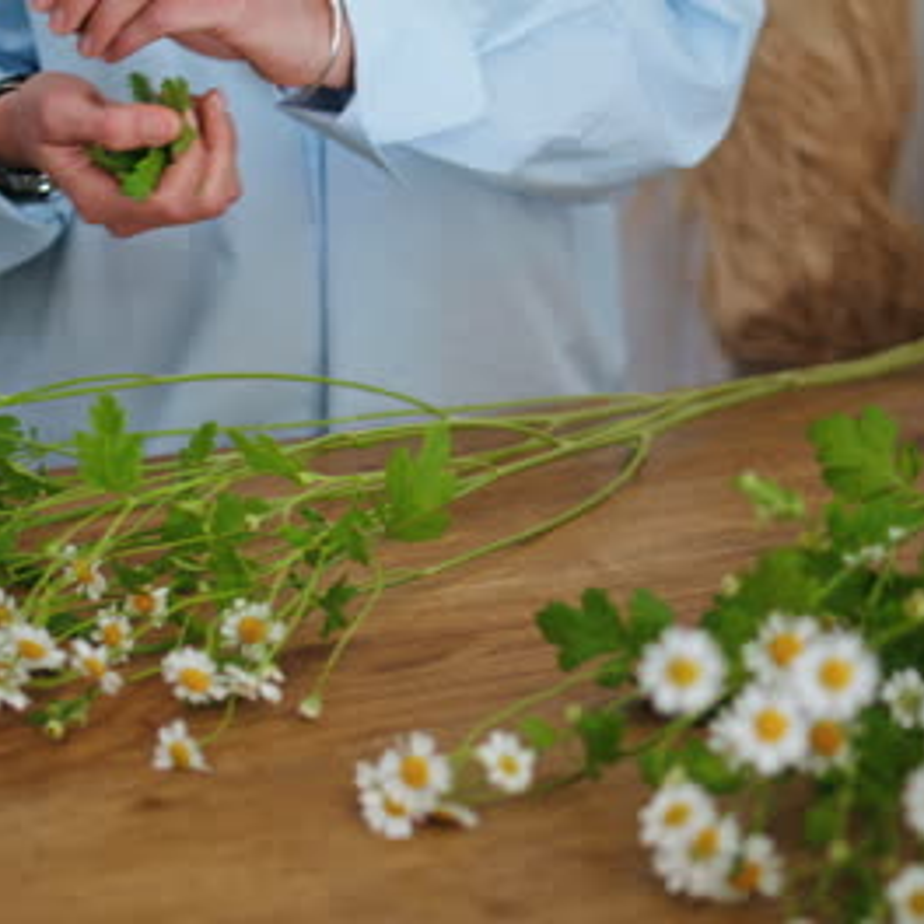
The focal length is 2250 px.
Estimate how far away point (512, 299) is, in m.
1.228
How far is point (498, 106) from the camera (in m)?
1.054
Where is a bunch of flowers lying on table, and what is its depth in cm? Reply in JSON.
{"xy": [68, 537], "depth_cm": 76.9}
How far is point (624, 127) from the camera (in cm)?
109.7
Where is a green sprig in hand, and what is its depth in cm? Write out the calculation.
Position in the image: (148, 159)
Edges: (124, 190), (180, 78)
Apparent size = √((180 - 124)² + (190 - 78)²) = 125 px
True size ≈ 5.4 cm
Distance = focal length · true size / apparent size = 2250 · 5.4 / 125 = 97.2 cm
